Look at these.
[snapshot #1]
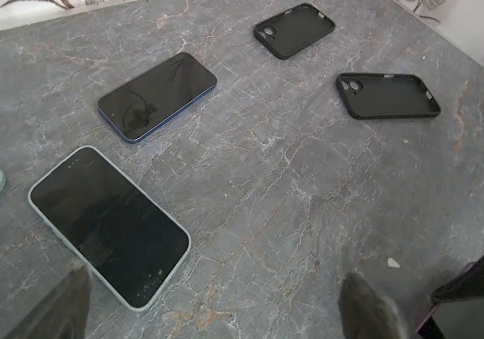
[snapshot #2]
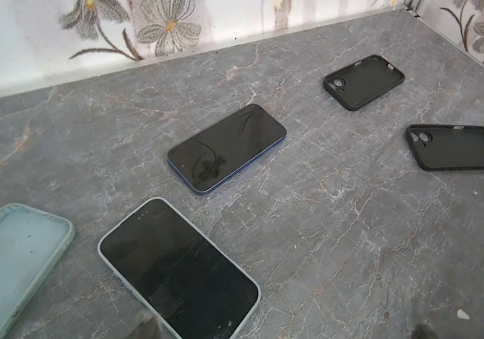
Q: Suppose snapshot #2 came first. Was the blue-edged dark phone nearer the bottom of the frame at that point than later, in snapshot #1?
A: yes
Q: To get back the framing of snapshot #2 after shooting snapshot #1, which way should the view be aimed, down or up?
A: up
